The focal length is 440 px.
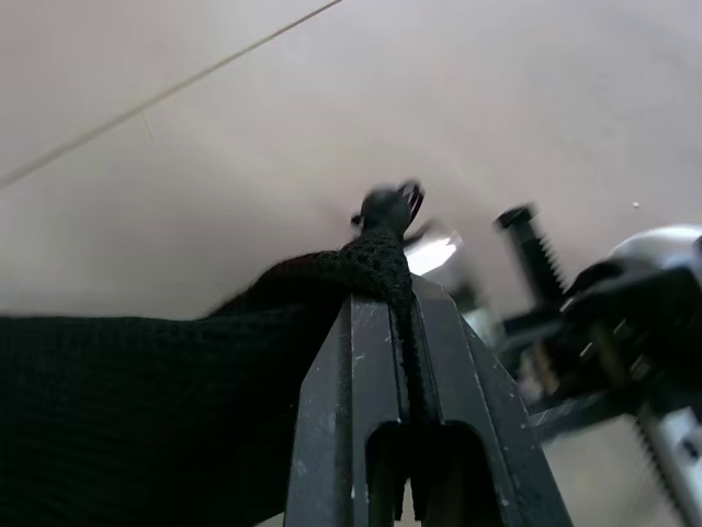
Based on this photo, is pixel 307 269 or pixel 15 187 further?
pixel 15 187

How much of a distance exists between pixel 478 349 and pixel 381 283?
2.0cm

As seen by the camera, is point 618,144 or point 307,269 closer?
point 307,269

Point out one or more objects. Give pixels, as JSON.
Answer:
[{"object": "cord", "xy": [386, 205]}]

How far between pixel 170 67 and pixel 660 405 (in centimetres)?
23.3

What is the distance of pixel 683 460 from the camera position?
0.384 feet

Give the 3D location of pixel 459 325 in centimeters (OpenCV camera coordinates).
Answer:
(1.7, 1.0, 7.1)

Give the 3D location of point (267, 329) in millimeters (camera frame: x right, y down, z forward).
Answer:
(-18, 14, 91)

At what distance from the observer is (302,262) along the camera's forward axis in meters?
0.092

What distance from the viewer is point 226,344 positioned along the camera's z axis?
0.307ft

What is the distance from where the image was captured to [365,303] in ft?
0.249

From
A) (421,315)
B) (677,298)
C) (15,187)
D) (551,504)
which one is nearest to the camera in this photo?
(551,504)

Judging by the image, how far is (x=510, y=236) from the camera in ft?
0.529

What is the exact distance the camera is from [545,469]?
5.5cm

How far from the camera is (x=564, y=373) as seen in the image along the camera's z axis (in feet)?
0.450

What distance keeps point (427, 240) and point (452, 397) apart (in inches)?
3.46

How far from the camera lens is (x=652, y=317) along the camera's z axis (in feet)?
0.405
